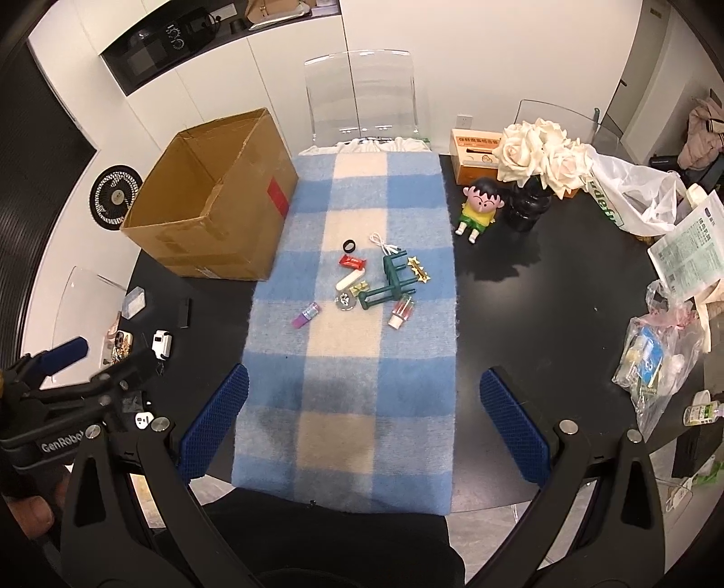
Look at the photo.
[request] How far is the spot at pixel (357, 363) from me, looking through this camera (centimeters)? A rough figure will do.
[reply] About 46 cm
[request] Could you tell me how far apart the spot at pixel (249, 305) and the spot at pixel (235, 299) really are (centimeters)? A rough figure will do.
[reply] About 4 cm
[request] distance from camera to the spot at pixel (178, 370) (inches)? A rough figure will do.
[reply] About 19 in
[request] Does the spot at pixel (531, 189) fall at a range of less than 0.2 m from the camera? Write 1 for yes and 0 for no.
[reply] 0
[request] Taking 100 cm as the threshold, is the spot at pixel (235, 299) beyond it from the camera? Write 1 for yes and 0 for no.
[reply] 0
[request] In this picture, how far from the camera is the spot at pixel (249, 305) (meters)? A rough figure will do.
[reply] About 0.53 m
